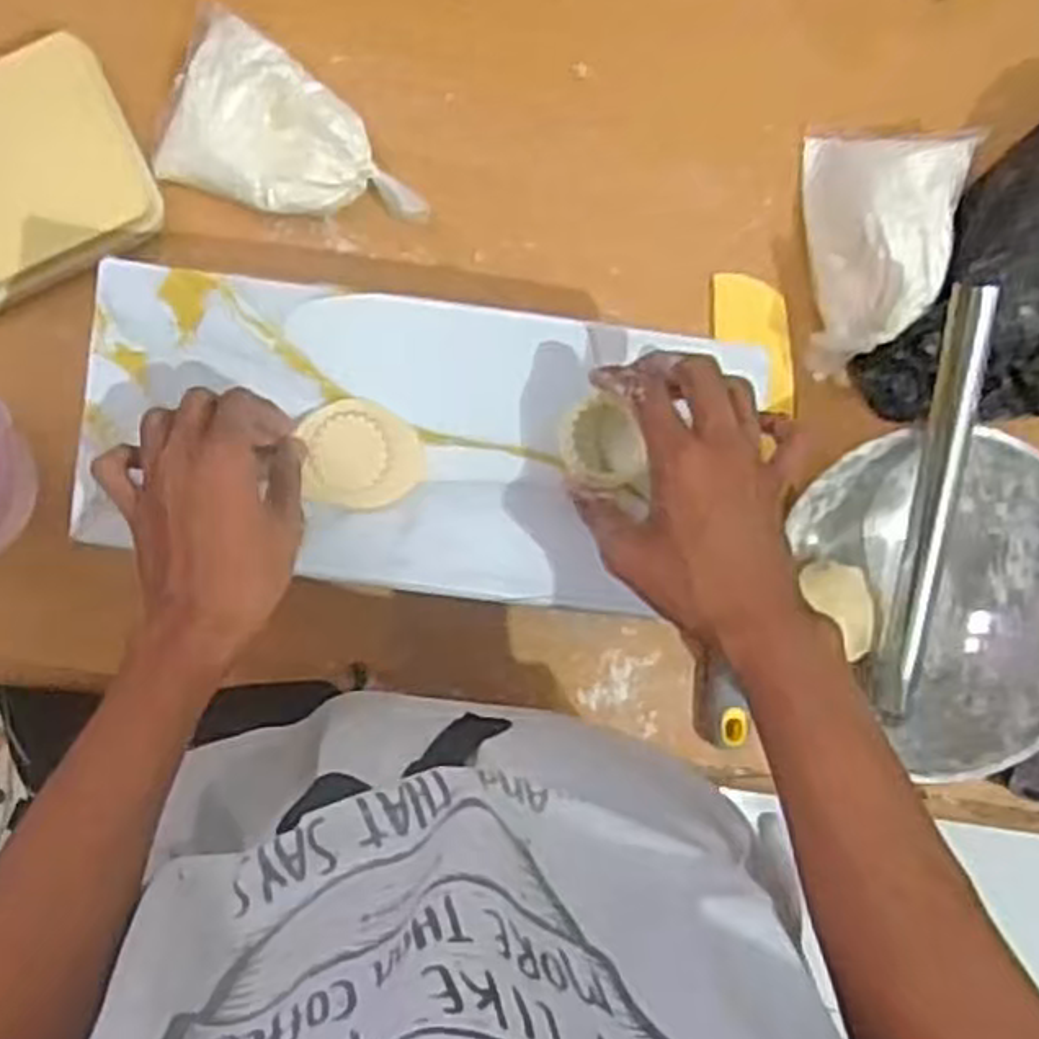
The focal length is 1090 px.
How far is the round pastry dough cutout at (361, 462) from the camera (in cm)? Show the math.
Edges: (300, 454), (427, 454)
True size ≈ 7.1 cm
Size in the image = 427 − 300 = 127 px
Depth = focal length × true size / size in the image = 1090 × 7.1 / 127 = 60.9 cm
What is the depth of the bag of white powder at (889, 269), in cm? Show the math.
Edges: (839, 135), (839, 375)
True size ≈ 15.7 cm
Size in the image = 375 − 135 = 240 px
Depth = focal length × true size / size in the image = 1090 × 15.7 / 240 = 71.3 cm
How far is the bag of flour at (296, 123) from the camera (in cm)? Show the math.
Edges: (162, 125), (427, 208)
True size ≈ 18.3 cm
Size in the image = √((427 − 162)² + (208 − 125)²) = 278 px
Depth = focal length × true size / size in the image = 1090 × 18.3 / 278 = 71.8 cm
